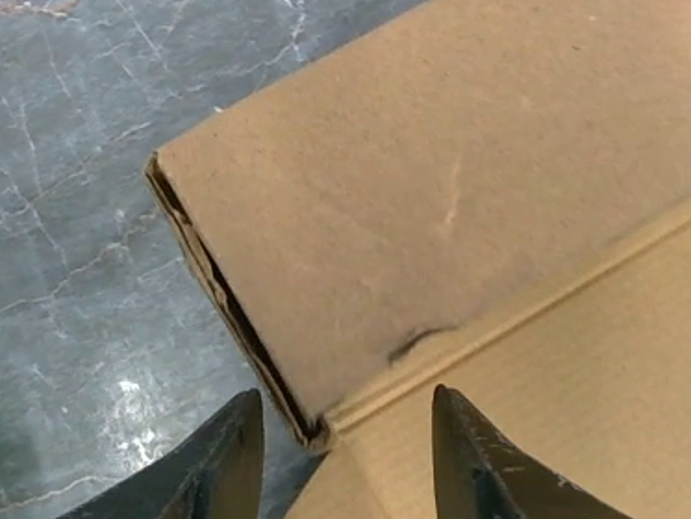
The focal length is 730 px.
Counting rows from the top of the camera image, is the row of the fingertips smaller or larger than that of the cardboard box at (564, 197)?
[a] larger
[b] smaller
[a]
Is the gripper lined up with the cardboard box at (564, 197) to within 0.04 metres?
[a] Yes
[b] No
[b]
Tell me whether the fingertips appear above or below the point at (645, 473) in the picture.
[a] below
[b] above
[b]
